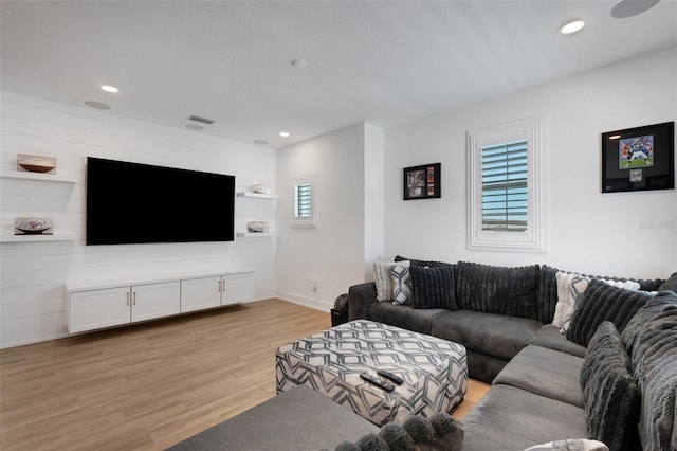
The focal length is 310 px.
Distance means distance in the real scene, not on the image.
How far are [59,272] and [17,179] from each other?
1070mm

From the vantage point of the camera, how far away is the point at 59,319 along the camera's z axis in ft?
11.3

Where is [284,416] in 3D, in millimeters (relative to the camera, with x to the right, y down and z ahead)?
(-225, 788, 1267)

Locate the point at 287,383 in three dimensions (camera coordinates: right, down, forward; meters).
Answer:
(-0.33, 1.01, 1.96)

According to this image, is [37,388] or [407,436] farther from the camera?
[37,388]

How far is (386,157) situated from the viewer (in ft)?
14.1

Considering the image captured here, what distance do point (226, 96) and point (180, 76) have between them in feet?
1.69

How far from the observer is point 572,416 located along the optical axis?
4.20 ft

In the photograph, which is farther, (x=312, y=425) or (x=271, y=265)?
(x=271, y=265)

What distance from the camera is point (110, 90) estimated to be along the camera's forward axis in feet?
10.3

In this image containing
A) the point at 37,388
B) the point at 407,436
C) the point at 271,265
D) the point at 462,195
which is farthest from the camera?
the point at 271,265

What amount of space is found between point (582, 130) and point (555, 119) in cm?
25

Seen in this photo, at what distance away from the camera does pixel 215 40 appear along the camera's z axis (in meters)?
2.32

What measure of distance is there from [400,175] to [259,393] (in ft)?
9.89

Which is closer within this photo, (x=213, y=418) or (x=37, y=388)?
(x=213, y=418)

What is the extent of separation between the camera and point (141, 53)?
2477 millimetres

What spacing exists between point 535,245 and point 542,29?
1.86 metres

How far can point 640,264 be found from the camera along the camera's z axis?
2492mm

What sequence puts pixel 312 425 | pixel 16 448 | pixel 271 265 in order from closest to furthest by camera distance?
pixel 312 425 < pixel 16 448 < pixel 271 265

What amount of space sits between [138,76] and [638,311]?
4073 mm

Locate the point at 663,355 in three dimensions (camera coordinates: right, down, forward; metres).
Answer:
(1.01, 0.40, 0.95)

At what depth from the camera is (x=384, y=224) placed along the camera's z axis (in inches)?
169

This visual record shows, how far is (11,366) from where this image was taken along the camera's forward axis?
9.01 ft
